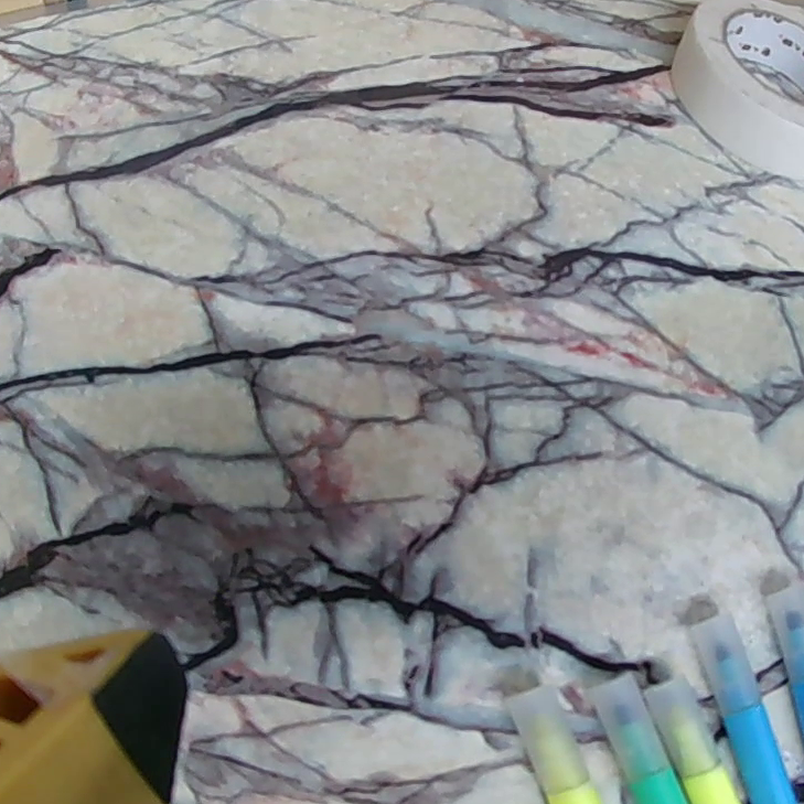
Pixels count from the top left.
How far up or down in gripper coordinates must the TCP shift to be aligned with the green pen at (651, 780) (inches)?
It's 5.2in down in the gripper's frame.
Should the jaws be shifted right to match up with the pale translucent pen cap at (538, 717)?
Yes.
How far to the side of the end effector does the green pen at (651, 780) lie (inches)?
Should be 2.1in to the right.
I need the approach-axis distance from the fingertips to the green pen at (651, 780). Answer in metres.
The green pen at (651, 780) is 0.042m ahead.
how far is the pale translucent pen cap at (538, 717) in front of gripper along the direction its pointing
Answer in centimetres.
About 6.5cm, forward only.
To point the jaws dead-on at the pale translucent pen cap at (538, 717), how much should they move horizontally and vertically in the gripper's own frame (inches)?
Shift 0.8in to the right and 4.8in down.
